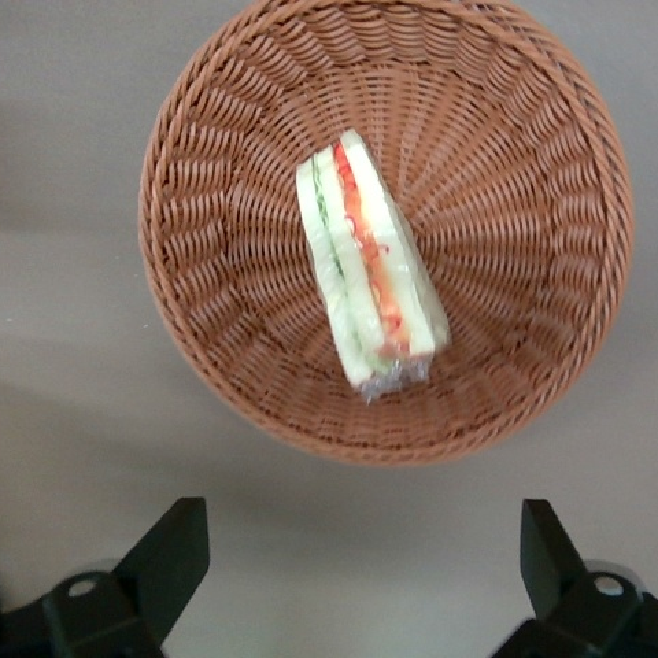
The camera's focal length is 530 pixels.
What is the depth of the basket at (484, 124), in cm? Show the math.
True size ~ 28.9 cm
Opposite edges: (140, 232), (631, 232)
Size in the image = 631 - 140 = 491 px
Distance from the camera = focal length * true size / size in the image = 530 * 28.9 / 491 = 31.2 cm
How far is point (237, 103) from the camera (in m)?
0.314
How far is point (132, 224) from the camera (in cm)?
37.0
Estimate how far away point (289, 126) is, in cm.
33.3
